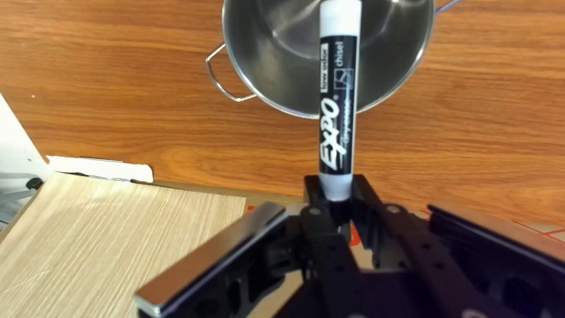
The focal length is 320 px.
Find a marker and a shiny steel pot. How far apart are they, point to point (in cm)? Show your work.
Marker: at (344, 72), depth ≈ 13.4 cm
Shiny steel pot: at (271, 27), depth ≈ 21.5 cm
Difference in the image plane ≈ 6.1 cm
Depth difference = 21.5 − 13.4 = 8.1 cm
Straight-line distance = √(difference in the image plane² + depth difference²) = √(6.1² + 8.1²) = 10.1 cm
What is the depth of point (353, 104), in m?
0.141
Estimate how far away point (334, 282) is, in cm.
8.1
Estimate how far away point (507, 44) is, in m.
0.207
